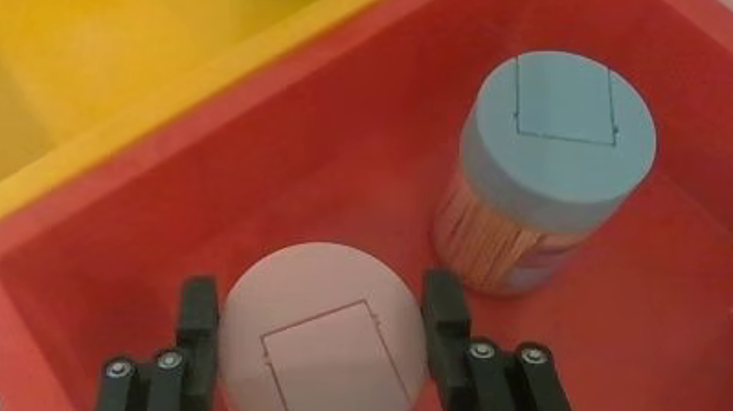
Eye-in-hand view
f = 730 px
Operator: Width across the grey-lidded jar at pixel x=557, y=147, please. Tell me briefly.
Robot: Something like 4.8 cm.
